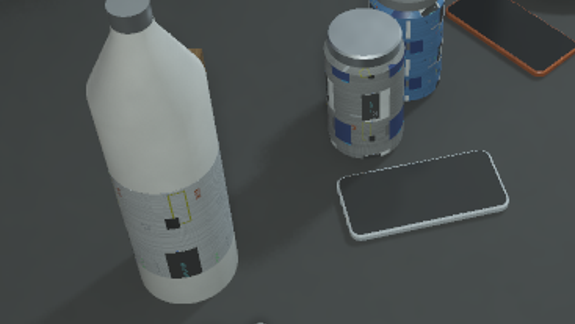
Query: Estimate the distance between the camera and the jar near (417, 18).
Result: 97.2 cm
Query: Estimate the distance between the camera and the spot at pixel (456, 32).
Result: 113.1 cm
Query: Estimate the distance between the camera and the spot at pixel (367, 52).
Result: 91.3 cm
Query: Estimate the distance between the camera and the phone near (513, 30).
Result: 111.5 cm
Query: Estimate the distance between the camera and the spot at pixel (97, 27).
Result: 117.3 cm
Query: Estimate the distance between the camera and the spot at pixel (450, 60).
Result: 110.2 cm
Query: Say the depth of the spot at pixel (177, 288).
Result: 90.6 cm
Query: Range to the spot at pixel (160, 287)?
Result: 91.1 cm
